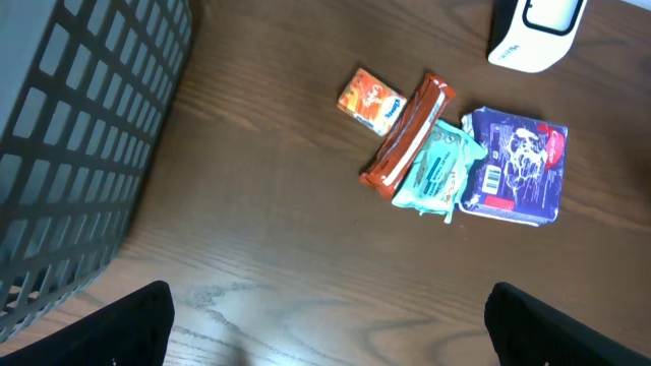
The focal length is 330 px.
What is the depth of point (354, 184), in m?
0.434
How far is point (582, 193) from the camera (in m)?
0.479
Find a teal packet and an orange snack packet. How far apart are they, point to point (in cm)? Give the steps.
Teal packet: at (432, 188), depth ≈ 40.9 cm
Orange snack packet: at (369, 101), depth ≈ 41.3 cm
Gap across the image ≈ 13.4 cm
Depth gap = 41.3 - 40.9 = 0.4 cm
Total distance = √(gap across the image² + depth gap²) = √(13.4² + 0.4²) = 13.4 cm
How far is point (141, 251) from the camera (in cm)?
39.5
